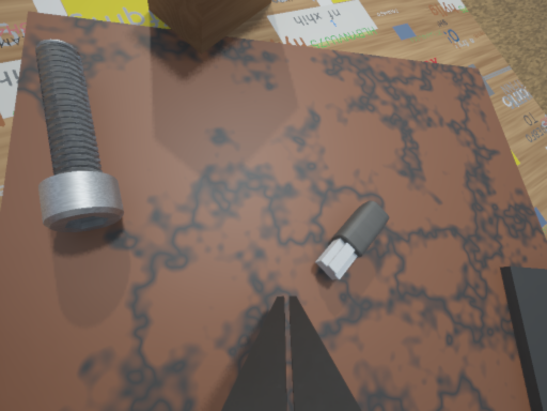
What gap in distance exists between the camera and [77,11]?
0.14 metres

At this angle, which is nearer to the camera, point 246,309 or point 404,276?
point 246,309

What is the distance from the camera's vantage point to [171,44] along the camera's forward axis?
149 mm

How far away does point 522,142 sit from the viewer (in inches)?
8.07

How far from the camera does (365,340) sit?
5.08 inches

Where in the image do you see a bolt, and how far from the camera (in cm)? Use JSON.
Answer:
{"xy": [72, 148], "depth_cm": 10.1}

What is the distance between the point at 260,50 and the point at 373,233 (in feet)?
0.40

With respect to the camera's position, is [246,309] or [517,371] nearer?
[246,309]

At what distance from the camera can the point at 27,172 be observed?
112 millimetres

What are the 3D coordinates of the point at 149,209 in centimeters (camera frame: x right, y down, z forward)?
(-5.4, 0.2, 12.1)

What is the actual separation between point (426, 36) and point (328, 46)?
91 mm

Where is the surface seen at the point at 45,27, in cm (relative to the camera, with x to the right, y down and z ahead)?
(-10.9, -8.5, 13.3)

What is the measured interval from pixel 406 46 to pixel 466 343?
196 mm

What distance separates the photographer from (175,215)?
0.12m

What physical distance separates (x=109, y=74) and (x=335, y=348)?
167 millimetres

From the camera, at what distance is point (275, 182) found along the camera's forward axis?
0.14 m

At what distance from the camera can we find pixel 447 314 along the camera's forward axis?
145 millimetres

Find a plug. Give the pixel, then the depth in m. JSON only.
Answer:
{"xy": [353, 239], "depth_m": 0.127}

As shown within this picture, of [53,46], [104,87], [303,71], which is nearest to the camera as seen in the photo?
[53,46]
